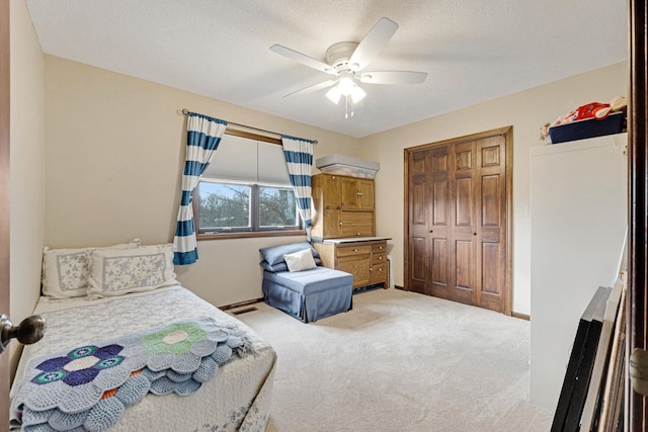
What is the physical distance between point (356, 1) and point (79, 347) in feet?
8.49

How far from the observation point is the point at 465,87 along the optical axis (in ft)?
10.3

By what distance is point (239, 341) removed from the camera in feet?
4.98

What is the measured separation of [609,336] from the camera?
110cm

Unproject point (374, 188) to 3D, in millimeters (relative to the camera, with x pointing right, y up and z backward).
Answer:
(856, 467, -4879)

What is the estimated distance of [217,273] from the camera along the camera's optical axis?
3.46m

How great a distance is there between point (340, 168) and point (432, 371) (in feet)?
9.75

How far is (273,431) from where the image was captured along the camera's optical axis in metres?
1.58

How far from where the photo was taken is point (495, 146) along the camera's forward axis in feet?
11.5

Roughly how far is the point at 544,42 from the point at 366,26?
4.93 ft

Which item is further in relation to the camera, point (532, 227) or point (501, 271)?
point (501, 271)

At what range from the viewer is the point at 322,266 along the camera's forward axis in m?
4.02

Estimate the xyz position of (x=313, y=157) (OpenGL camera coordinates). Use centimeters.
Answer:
(-16, 91, -442)

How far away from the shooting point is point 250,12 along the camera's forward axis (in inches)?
78.5

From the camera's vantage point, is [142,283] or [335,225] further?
[335,225]

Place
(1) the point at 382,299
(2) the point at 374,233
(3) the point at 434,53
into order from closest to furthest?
(3) the point at 434,53, (1) the point at 382,299, (2) the point at 374,233

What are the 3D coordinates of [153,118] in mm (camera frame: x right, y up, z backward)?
(-1810, 1031, -3029)

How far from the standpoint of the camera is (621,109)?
1.54 metres

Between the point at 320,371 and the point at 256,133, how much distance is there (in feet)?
9.66

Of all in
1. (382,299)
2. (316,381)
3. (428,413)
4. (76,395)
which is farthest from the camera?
(382,299)

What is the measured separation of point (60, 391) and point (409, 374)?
6.56 feet

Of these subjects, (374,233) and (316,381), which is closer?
(316,381)

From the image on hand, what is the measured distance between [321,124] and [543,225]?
334 centimetres
